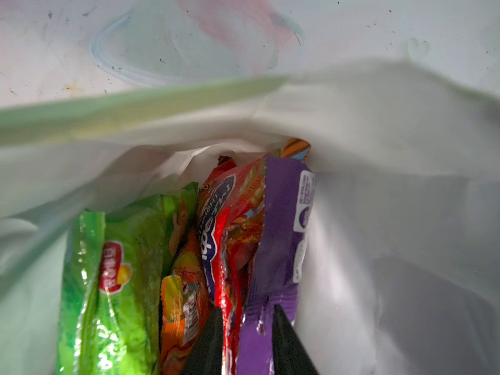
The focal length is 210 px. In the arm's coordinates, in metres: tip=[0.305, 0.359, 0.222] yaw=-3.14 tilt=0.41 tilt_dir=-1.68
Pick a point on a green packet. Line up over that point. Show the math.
Green packet: pixel (109, 345)
Going straight down, the gripper lands at: (242, 298)
Offset right in the image ≈ -0.057 m
Offset up in the image ≈ -0.010 m
Image right, in the arm's axes = (cos(yaw), sin(yaw)) = (cos(-3.14), sin(-3.14)) = (-1.000, -0.002)
Image up, in the arm's axes = (-sin(yaw), cos(yaw)) = (0.002, -1.000)
Move = offset right × image right + offset up × image up = -0.057 × (-1.000, -0.002) + (-0.010) × (0.002, -1.000) = (0.057, 0.010) m
Target = tip + move = (0.305, 0.359) + (0.057, 0.010) = (0.362, 0.369) m
Distance to move = √(0.057² + 0.010²) = 0.058 m
Lined up before the move (within 0.02 m)? 0.058 ≥ 0.02, so no
